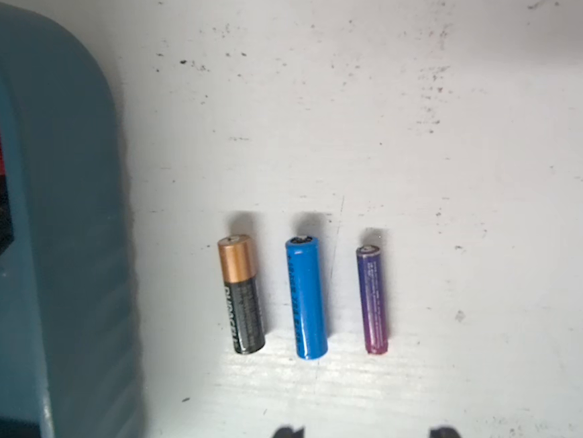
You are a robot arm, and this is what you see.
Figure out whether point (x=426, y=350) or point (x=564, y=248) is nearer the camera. point (x=564, y=248)
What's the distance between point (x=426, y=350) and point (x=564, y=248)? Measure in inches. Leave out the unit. 2.8
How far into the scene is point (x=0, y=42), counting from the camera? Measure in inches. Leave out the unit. 5.6
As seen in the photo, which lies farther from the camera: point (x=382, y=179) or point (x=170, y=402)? point (x=170, y=402)
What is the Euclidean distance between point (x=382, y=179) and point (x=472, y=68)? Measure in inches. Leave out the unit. 2.1
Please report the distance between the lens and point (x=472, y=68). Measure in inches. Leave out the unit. 6.3
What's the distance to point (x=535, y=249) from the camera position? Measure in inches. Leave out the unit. 6.7
